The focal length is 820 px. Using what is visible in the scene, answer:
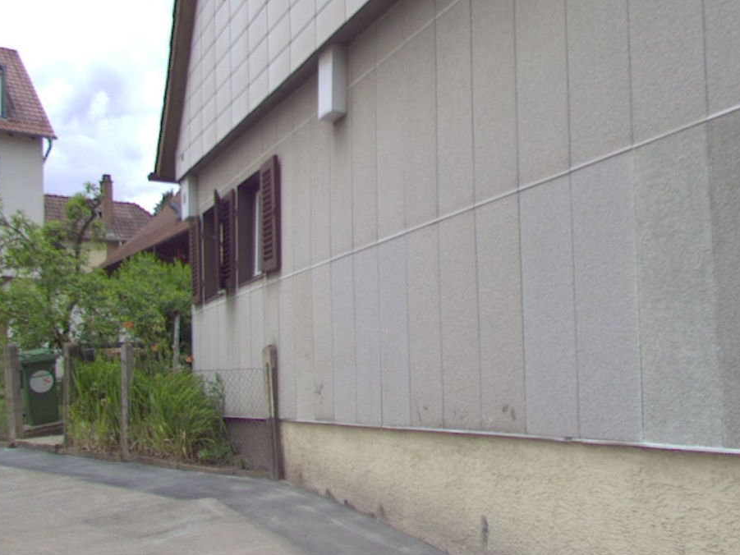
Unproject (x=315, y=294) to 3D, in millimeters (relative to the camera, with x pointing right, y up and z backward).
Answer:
(-437, -140, -6737)

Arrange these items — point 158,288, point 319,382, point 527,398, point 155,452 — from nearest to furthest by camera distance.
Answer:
point 527,398, point 319,382, point 155,452, point 158,288

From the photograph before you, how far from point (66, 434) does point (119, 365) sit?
2.31 m

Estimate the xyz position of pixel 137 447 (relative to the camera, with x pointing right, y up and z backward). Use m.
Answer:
(-2.46, -1.76, -8.77)

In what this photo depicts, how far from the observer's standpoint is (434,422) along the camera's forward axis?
4888 millimetres

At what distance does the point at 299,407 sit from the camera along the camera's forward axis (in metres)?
7.01

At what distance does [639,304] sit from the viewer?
3.42 m

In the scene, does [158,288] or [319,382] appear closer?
[319,382]

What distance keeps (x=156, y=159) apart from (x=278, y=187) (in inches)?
145

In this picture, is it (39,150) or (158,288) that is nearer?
(158,288)

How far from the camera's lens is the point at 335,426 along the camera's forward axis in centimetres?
625

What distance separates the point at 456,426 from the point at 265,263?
4.47 metres

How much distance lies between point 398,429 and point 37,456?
6057 mm

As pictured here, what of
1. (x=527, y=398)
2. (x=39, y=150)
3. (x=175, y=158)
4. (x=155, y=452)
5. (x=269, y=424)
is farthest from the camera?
(x=39, y=150)

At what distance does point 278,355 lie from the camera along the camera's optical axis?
7.48 meters

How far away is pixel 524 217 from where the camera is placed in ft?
13.8

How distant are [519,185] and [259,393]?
4.52 m

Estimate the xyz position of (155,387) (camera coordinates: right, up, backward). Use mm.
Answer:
(-2326, -1163, -8992)

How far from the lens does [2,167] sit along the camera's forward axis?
28403 millimetres

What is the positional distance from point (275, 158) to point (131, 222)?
4015 centimetres

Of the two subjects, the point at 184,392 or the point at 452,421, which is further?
the point at 184,392

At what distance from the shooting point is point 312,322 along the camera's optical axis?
677cm

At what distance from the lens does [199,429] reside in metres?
8.54
